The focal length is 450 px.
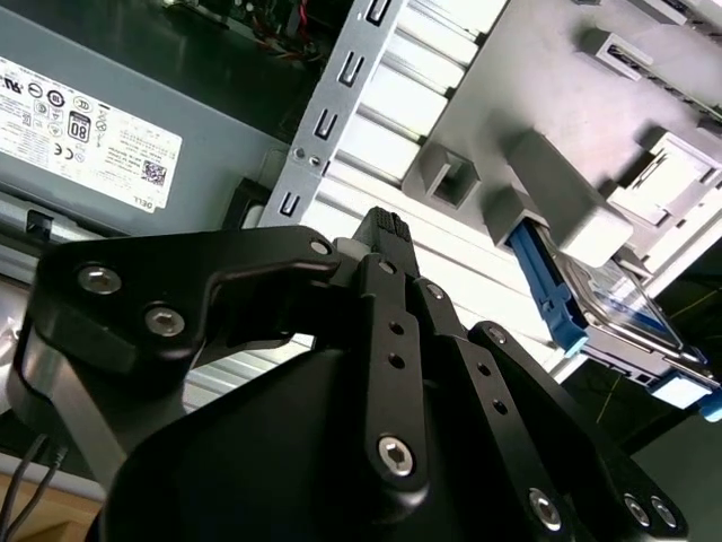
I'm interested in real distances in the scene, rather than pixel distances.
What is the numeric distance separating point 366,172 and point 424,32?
10.9 cm

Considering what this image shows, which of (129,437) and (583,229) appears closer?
(129,437)

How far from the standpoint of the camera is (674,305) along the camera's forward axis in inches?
55.03

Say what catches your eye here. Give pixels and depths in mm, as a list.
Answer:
- disk (615, 296): 287 mm
- gray fixture (543, 69): 309 mm
- raised blocks (552, 198): 260 mm

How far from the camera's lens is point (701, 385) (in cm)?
25.7

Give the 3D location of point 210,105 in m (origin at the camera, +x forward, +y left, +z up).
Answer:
(0.185, 0.062, 0.068)

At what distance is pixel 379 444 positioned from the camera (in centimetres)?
6.4

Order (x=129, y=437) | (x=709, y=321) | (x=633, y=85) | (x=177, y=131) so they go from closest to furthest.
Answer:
(x=129, y=437) → (x=177, y=131) → (x=633, y=85) → (x=709, y=321)

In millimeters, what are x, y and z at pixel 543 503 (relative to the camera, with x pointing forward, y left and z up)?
(66, -28, -35)

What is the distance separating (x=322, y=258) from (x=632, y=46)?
279 mm

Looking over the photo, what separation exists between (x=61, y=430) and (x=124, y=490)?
3.8 centimetres

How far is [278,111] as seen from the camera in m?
0.215

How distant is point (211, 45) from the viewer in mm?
249

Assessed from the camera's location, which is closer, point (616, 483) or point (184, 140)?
point (616, 483)

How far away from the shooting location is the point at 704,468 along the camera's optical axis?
151.9 cm

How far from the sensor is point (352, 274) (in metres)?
0.120

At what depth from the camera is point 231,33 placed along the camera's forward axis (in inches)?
11.39

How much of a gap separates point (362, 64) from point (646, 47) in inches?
9.70
